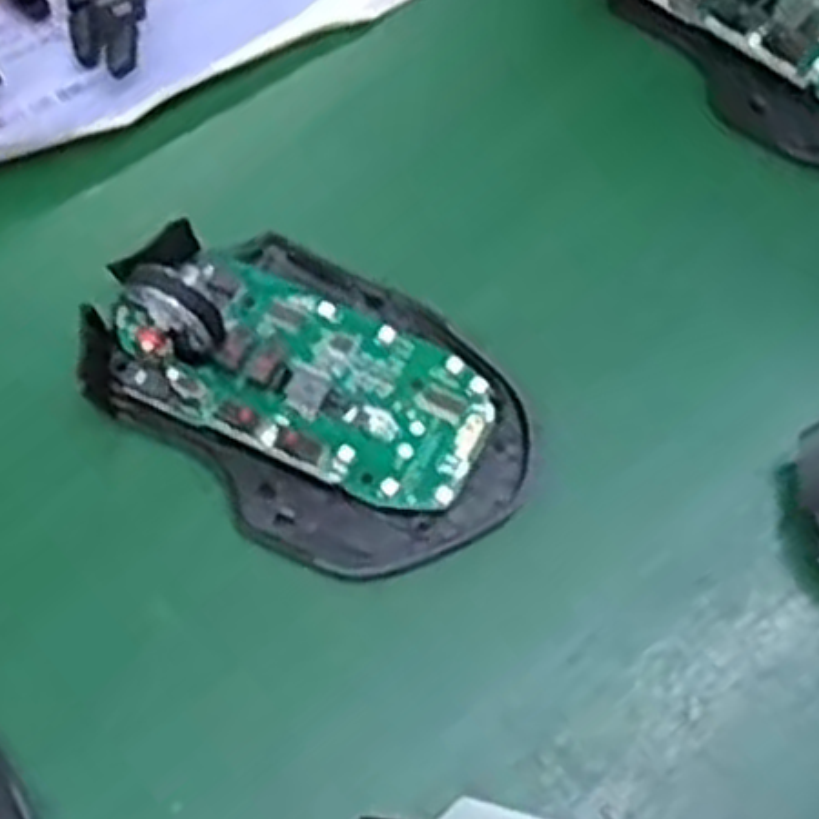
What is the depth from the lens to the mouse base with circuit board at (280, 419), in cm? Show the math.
Edge pixels: (137, 250), (477, 540)
Physical size across the line of sight ≈ 11.0 cm
Apparent size = √((477 - 137)² + (540 - 250)²) = 447 px
Focal length ≈ 1380 px
Distance = focal length × physical size / apparent size = 1380 × 11.0 / 447 = 34.0 cm
